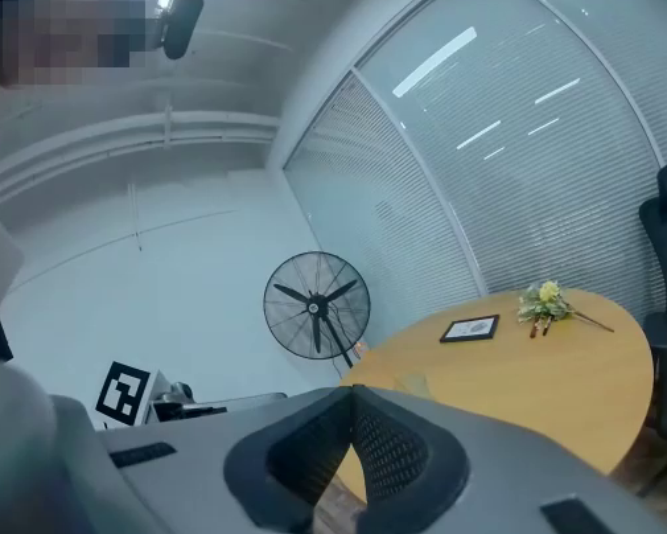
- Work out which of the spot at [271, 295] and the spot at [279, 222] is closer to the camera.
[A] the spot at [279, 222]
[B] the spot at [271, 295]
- [B]
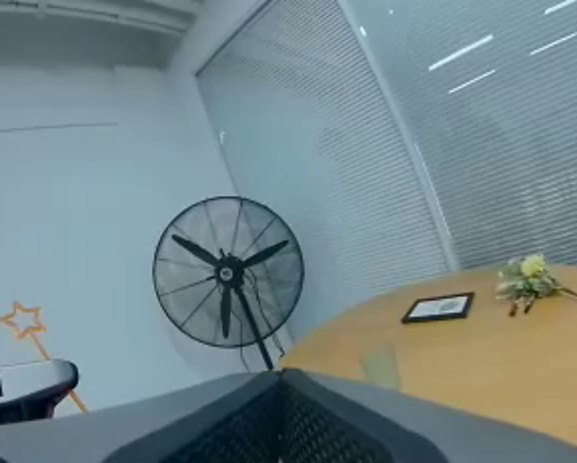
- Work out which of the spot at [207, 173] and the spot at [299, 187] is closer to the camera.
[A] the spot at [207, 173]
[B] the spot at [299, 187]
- [B]
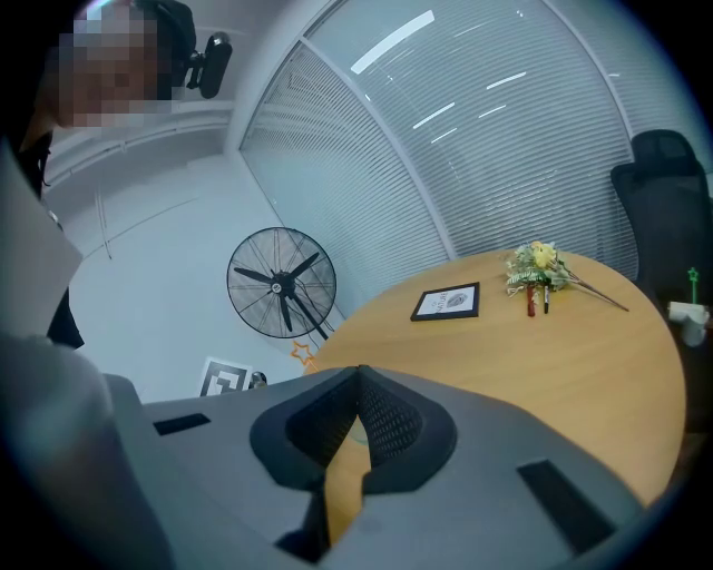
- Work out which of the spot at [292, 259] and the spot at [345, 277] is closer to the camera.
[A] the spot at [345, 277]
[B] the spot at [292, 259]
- [B]
